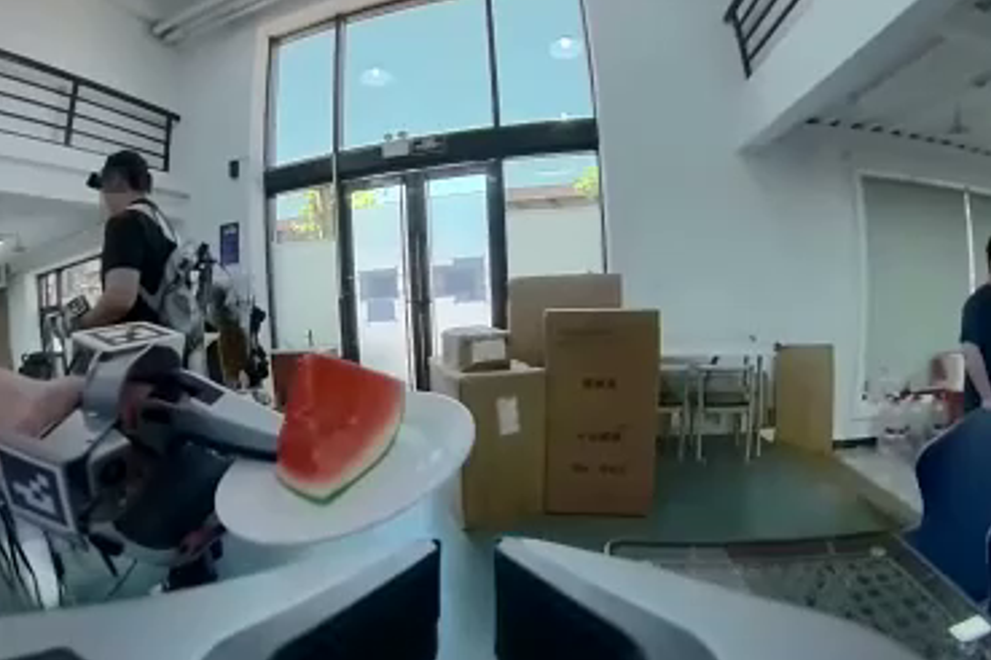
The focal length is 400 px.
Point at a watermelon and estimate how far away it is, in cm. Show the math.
Pixel: (337, 422)
Endpoints: (284, 418), (390, 446)
Size in the image = √((390 - 284)² + (446 - 418)²) = 110 px
True size ≈ 5.8 cm
Distance from the camera = focal length · true size / size in the image = 400 · 5.8 / 110 = 21.1 cm
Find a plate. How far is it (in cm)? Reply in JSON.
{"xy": [412, 452], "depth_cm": 21.2}
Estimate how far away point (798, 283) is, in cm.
291.5
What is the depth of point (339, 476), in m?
0.190
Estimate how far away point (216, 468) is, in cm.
22.4
